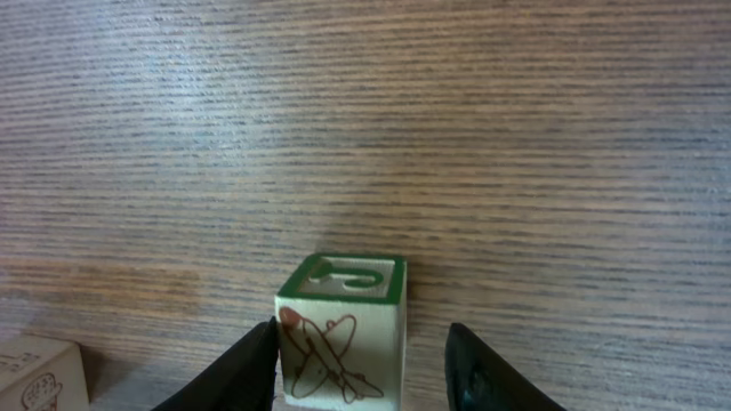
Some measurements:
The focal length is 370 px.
* **distance from fingertips to the aeroplane cube @ (340,297):** 0.017 metres
* **the wooden cube @ (41,370) left/right of gripper:** left
* **the wooden cube @ (41,370) ahead of fingertips along the gripper's axis:** 0.022 metres
